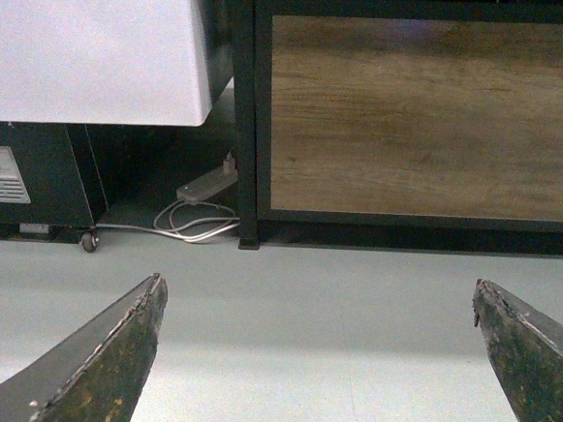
Input: Which is further into the scene, the spot at <90, 186> or the spot at <552, 144>? Use a full sentence.
Output: Comparing the spot at <552, 144> and the spot at <90, 186>, the more distant object is the spot at <90, 186>.
Input: In this picture, how far from the camera is the spot at <543, 383>? Round it. Use a full sentence.
Output: The camera is separated from the spot at <543, 383> by 0.08 meters.
Input: How much distance lies between the spot at <552, 144> and the spot at <82, 383>, point to point? Round it. Use a full sentence.
Output: The vector from the spot at <552, 144> to the spot at <82, 383> has a length of 0.91 meters.
Input: Could you estimate how far the spot at <82, 383> is from the camera? Round it. Use a full sentence.
Output: As far as I can tell, the spot at <82, 383> is 0.07 meters from the camera.
Input: Estimate depth: the spot at <378, 113>. Round it. Use a full sentence.
Output: The estimated depth of the spot at <378, 113> from the camera is 0.75 meters.
Input: how far away is the spot at <489, 354> from the camera in this shot
Round it. Use a full sentence.
Output: Along the camera's viewing axis, the spot at <489, 354> is 0.09 meters out.
